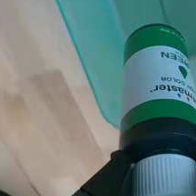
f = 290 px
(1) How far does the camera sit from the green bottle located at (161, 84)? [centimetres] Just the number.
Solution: 11.3
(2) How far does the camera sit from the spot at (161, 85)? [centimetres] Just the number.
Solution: 11.2
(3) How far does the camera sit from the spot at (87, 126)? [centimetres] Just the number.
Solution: 25.9
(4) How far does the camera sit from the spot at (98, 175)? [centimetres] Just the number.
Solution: 8.2
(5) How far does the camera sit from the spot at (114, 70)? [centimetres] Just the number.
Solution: 22.4
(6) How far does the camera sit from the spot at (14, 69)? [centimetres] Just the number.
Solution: 24.5
